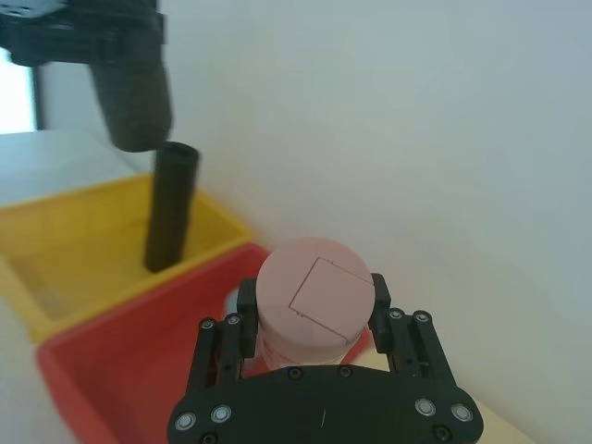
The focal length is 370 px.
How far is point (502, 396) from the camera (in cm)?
33.6
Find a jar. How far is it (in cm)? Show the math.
Position in the image: (313, 301)
Edges: (257, 301), (371, 307)
Span in the image = √((371 − 257)² + (307 − 301)²) = 114 px
True span ≈ 4.8 cm
Depth = focal length × true span / span in the image = 370 × 4.8 / 114 = 15.6 cm
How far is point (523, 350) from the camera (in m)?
0.314
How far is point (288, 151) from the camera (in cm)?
42.7
